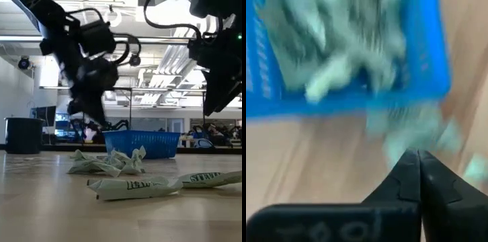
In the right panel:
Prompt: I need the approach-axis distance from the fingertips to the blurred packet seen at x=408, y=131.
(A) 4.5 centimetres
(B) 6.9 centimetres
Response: B

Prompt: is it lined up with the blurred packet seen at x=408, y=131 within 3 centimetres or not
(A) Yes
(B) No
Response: A

